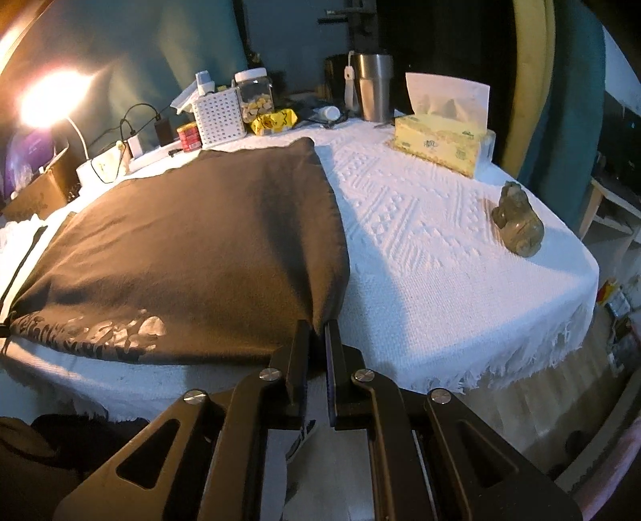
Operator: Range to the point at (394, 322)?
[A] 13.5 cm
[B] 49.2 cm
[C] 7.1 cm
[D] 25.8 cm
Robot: A
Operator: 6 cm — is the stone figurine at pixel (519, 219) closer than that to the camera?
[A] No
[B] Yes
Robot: A
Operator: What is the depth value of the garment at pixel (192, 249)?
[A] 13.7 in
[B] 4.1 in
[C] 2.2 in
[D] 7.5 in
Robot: D
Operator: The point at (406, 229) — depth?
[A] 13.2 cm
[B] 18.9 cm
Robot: B
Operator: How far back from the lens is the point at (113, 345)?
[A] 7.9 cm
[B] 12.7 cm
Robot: B
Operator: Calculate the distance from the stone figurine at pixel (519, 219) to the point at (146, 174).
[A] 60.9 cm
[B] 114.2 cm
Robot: A
